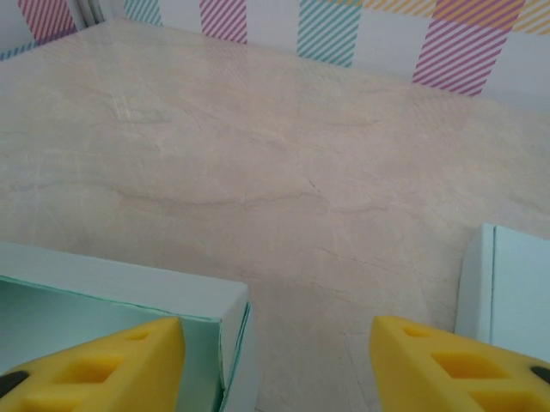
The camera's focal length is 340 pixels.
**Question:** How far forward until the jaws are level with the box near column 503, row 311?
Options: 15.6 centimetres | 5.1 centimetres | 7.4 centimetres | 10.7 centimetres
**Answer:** 7.4 centimetres

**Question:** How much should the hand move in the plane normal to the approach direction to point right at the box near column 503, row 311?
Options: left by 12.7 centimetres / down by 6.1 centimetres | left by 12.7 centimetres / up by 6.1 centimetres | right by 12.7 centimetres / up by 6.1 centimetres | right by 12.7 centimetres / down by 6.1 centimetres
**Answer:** right by 12.7 centimetres / down by 6.1 centimetres

